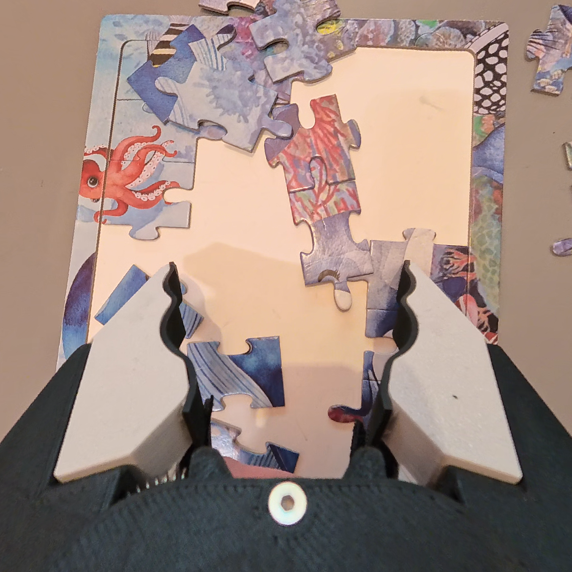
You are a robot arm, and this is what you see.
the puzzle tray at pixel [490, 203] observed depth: 150 millimeters
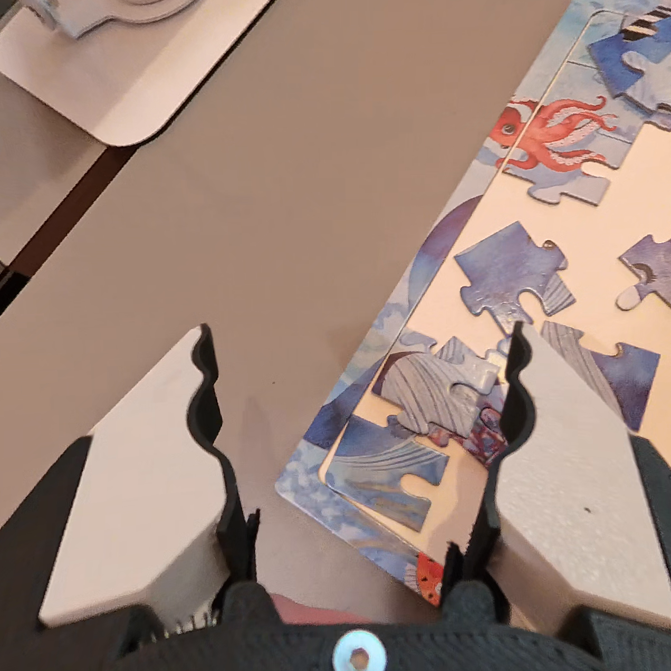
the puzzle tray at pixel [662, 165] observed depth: 190 millimeters
